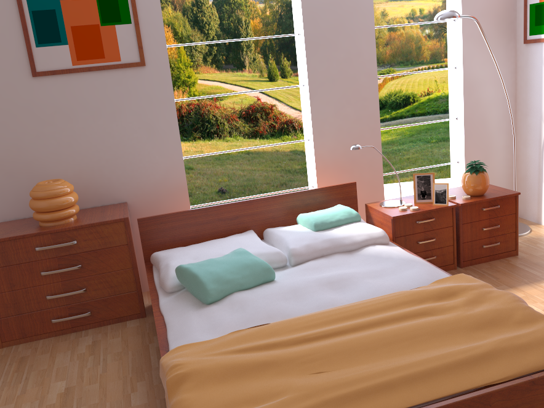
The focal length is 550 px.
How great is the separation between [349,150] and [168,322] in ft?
6.31

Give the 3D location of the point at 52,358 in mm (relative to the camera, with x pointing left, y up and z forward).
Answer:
(1148, -808, 2881)

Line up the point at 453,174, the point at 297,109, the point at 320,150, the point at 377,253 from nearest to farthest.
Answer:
the point at 377,253 < the point at 320,150 < the point at 453,174 < the point at 297,109

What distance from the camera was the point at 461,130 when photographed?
4074 mm

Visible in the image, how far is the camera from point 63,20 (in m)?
3.16

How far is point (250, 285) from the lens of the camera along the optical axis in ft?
8.79

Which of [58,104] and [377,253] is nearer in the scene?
[377,253]

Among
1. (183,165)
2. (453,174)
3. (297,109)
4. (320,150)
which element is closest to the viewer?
(183,165)

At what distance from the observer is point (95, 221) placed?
308cm

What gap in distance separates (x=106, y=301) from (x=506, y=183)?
3.09m

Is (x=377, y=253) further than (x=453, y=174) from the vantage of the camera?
No

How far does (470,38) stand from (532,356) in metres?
2.73

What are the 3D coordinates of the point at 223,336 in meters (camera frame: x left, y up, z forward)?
(0.20, -0.54, 2.22)

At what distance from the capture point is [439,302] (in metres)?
2.28

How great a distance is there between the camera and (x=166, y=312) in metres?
2.57

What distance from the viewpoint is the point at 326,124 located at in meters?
3.74

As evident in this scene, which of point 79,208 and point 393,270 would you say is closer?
point 393,270

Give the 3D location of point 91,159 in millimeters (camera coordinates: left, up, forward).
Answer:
(1108, 276, 3371)

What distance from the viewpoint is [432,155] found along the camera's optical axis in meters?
5.94

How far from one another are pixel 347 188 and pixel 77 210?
5.52 ft

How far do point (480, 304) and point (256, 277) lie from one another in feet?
3.45

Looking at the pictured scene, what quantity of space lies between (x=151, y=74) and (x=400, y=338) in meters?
2.23

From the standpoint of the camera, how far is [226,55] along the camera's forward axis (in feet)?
18.1
